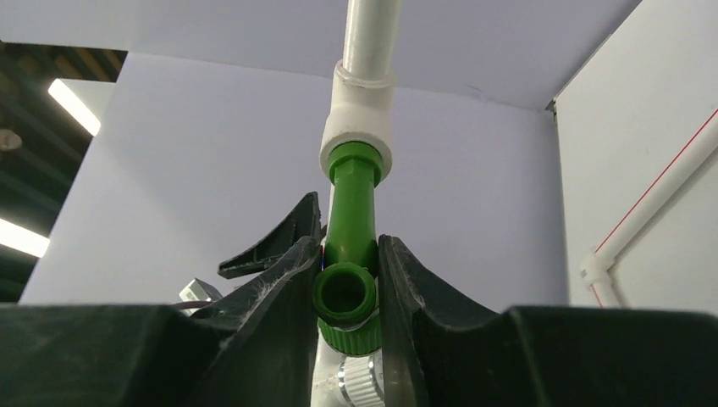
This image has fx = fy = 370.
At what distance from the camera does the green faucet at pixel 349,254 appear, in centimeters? 13.6 centimetres
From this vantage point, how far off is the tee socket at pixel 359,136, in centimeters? 17.8 centimetres
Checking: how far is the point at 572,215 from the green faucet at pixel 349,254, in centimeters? 62.5 centimetres
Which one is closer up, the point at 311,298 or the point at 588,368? The point at 588,368
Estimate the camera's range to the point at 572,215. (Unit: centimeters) 63.2 centimetres
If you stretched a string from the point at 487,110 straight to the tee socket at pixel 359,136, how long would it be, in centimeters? 72.2 centimetres
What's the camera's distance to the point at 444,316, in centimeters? 7.0 centimetres
